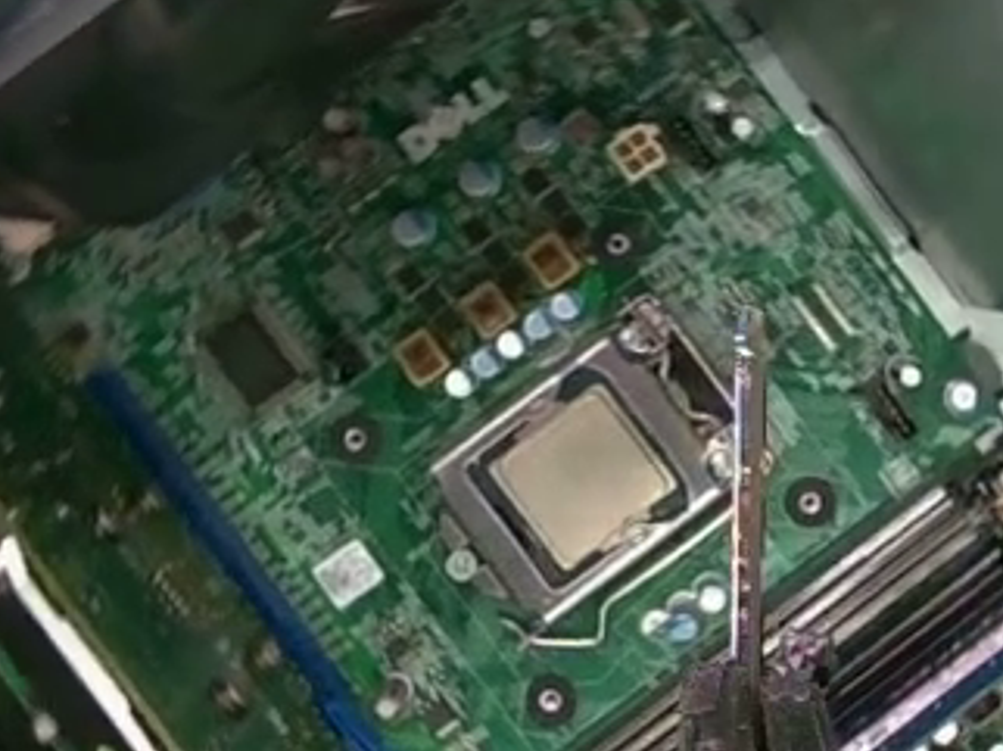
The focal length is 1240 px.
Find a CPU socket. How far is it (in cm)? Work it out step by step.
Location: (587, 478)
Endpoints: (483, 557), (715, 379)
Size in the image = √((715 - 483)² + (557 - 379)²) = 292 px
Actual size ≈ 6.6 cm
Distance from the camera = focal length × actual size / size in the image = 1240 × 6.6 / 292 = 28.0 cm
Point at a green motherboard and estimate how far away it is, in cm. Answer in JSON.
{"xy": [350, 440], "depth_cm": 28.3}
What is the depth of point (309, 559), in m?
0.283
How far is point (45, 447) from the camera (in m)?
0.236
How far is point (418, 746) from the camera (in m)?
0.282
